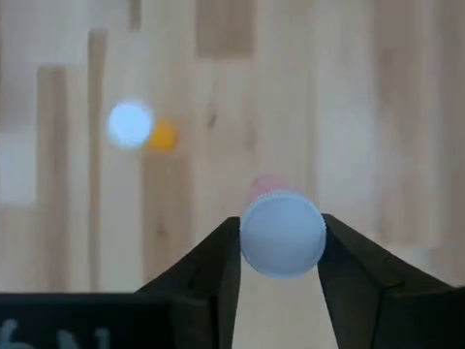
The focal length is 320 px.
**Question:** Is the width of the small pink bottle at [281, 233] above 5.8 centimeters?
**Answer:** No

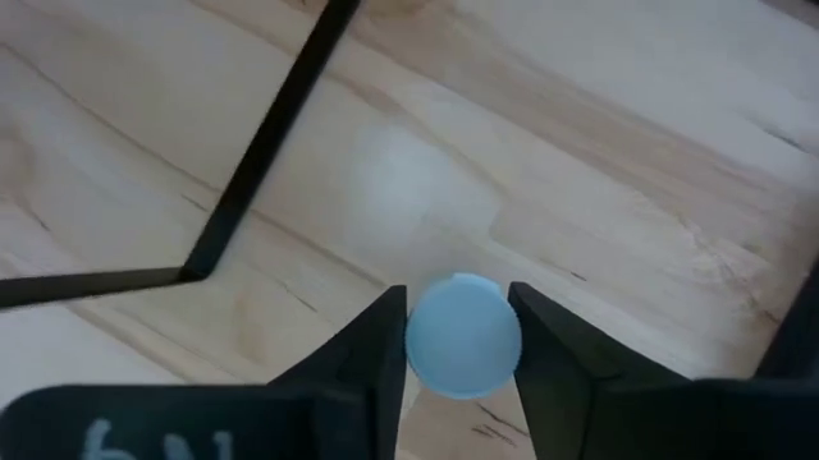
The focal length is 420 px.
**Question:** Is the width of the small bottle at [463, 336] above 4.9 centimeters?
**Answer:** No

